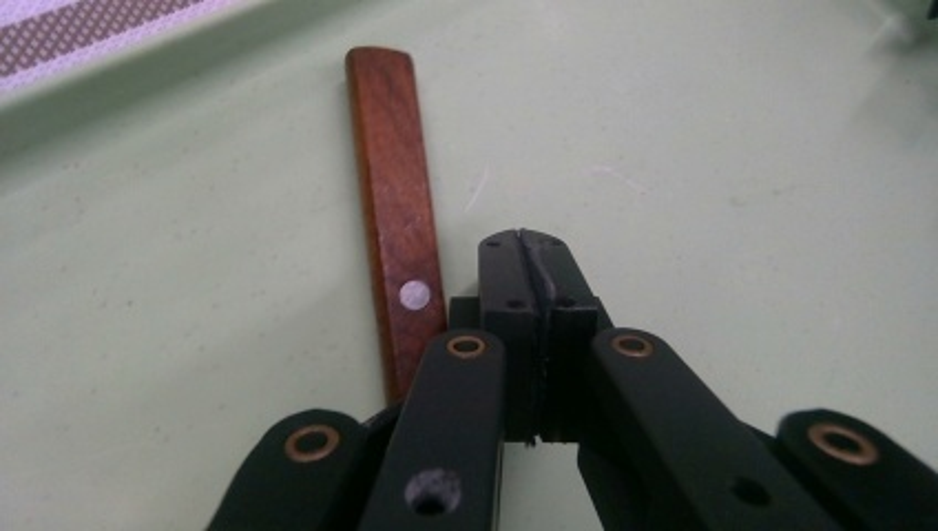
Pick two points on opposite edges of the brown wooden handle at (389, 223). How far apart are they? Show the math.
Real size ≈ 1.4 cm
Edges: (366, 226), (432, 218)
Size in the image = √((432 − 366)² + (226 − 218)²) = 66 px
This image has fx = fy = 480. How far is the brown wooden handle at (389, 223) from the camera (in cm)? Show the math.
Depth = focal length × real size ÷ size in the image = 480 × 1.4 ÷ 66 = 10.2 cm
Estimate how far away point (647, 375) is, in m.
0.065
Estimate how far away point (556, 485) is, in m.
0.103
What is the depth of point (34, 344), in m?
0.083
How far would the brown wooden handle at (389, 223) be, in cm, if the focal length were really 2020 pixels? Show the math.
Depth = focal length × real size ÷ size in the image = 2020 × 1.4 ÷ 66 = 42.8 cm
